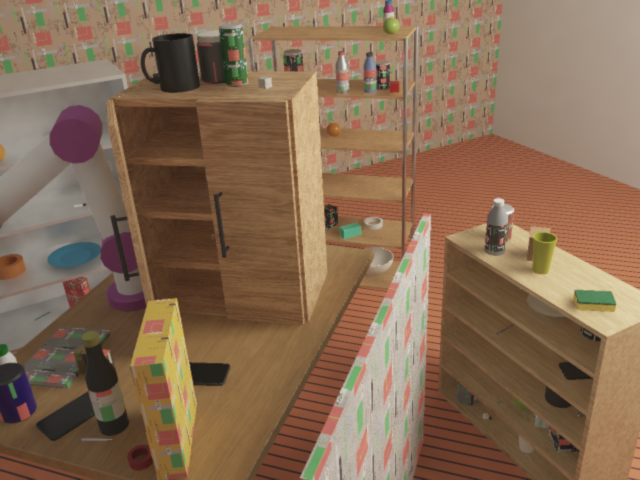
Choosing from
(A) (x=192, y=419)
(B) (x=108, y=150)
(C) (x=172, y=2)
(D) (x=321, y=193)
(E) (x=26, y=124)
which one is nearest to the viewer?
(A) (x=192, y=419)

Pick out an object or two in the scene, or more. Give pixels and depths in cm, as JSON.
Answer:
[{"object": "jar", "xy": [210, 57], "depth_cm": 146.5}, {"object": "bottle", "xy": [104, 388], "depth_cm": 124.4}]

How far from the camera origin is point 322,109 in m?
4.210

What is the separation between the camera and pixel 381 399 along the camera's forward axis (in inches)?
57.28

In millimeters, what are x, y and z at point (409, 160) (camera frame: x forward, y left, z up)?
(4616, -650, 577)

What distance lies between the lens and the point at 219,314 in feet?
5.444

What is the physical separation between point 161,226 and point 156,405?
671 mm

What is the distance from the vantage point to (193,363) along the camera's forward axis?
147.9 centimetres

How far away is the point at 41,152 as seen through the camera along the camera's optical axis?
149.8cm

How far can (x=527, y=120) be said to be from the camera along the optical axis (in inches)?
183.64

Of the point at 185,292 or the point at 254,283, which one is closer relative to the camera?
the point at 254,283

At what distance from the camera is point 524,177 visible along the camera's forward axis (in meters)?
4.236

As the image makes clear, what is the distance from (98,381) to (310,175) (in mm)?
672

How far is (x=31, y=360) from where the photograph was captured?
1.513 meters

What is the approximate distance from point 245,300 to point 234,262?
11.1cm

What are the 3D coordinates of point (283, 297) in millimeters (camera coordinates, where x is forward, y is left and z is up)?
(1572, 90, -142)

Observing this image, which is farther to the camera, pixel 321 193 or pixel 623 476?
pixel 623 476

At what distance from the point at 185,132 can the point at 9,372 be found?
0.701 metres
